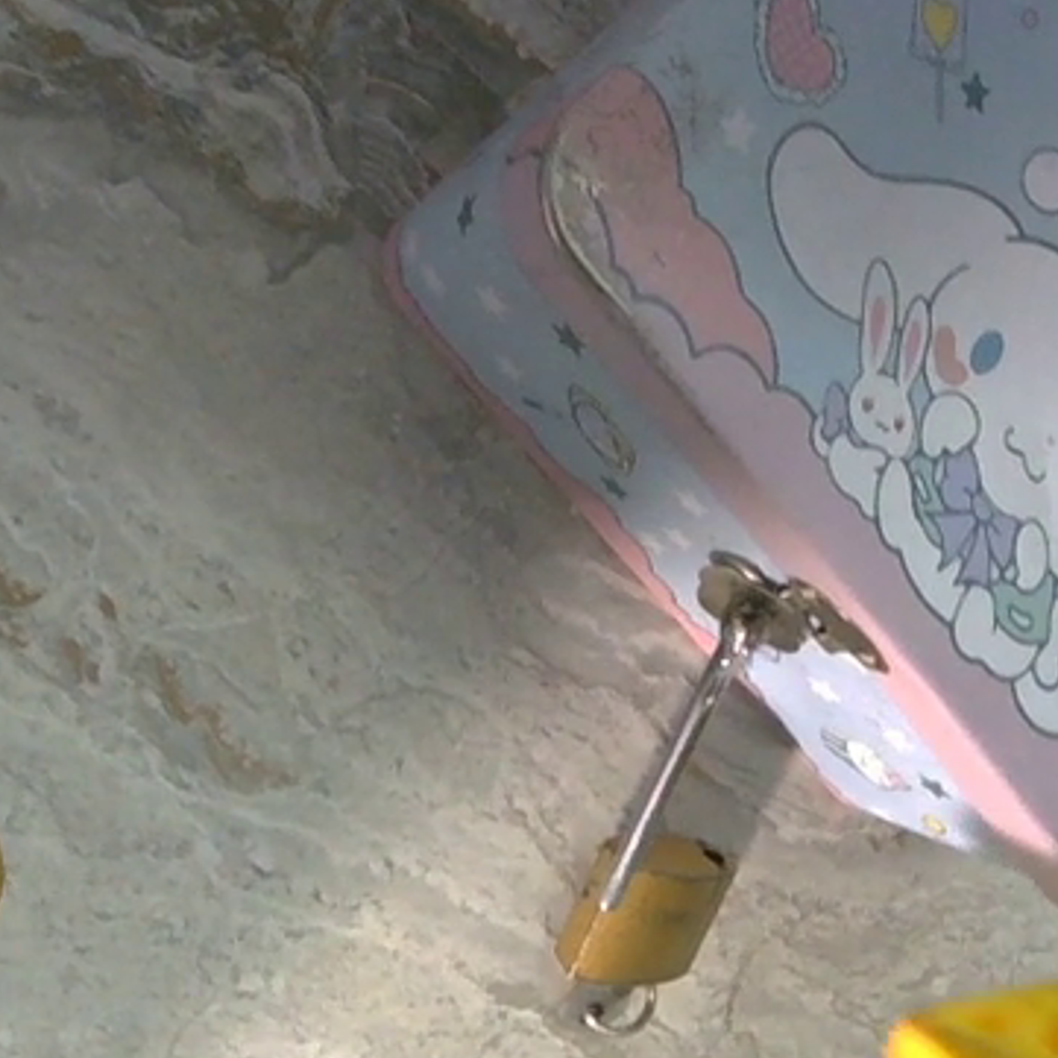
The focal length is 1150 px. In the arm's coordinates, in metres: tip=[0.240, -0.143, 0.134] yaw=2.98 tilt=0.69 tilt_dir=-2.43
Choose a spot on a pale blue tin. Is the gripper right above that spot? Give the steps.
Pale blue tin: at (977, 297)
Where the gripper would land: (241, 654)
Gap right in the image ~ 0.096 m
Gap up in the image ~ 0.058 m
Image right, in the arm's axes = (cos(yaw), sin(yaw)) = (cos(2.98), sin(2.98)) = (-0.987, 0.161)
Image up, in the arm's axes = (-sin(yaw), cos(yaw)) = (-0.161, -0.987)
Move = gap right * image right + gap up * image up = 0.096 * (-0.987, 0.161) + 0.058 * (-0.161, -0.987) = (-0.104, -0.042) m
Target = tip + move = (0.240, -0.143) + (-0.104, -0.042) = (0.136, -0.185) m
Distance to move = sqrt((-0.104)**2 + (-0.042)**2) = 0.112 m
Lined up (within 0.02 m)? 0.112 >= 0.02, so no
